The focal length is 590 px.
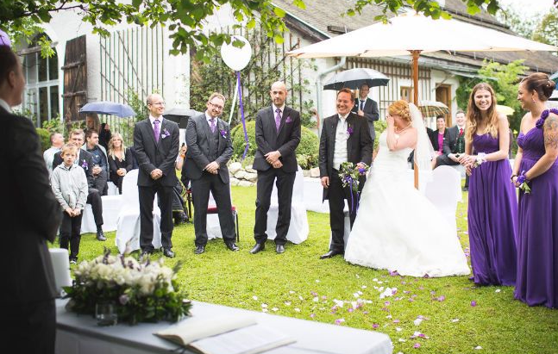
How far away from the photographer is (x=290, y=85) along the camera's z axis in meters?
18.0

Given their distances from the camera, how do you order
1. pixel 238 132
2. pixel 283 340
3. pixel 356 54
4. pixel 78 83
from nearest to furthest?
pixel 283 340, pixel 356 54, pixel 238 132, pixel 78 83

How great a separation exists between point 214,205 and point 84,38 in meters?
12.7

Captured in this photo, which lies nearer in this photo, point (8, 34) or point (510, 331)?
point (510, 331)

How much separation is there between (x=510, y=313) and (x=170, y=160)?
4.97 meters

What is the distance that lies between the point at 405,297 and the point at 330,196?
2.47 meters

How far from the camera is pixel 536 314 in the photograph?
5.28 metres

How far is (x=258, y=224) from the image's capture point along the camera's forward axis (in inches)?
340

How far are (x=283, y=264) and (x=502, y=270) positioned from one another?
275cm

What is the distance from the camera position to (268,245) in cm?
902

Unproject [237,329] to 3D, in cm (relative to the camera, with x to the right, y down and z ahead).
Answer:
(-19, 70, 272)

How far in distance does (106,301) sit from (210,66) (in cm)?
1670

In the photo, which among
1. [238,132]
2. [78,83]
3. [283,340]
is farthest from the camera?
[78,83]

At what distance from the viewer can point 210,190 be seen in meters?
9.12

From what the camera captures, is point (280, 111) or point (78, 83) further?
point (78, 83)

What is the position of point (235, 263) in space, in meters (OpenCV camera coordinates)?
(-0.58, 1.15, 7.81)

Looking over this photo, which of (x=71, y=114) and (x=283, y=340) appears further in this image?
(x=71, y=114)

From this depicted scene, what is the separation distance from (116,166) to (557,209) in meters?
8.63

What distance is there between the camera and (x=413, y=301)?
5829 millimetres

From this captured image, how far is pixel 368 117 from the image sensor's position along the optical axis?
449 inches

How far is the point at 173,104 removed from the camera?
18873 millimetres

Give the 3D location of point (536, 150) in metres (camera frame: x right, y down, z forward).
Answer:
(2.47, -0.26, 5.53)

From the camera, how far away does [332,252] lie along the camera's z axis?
320 inches
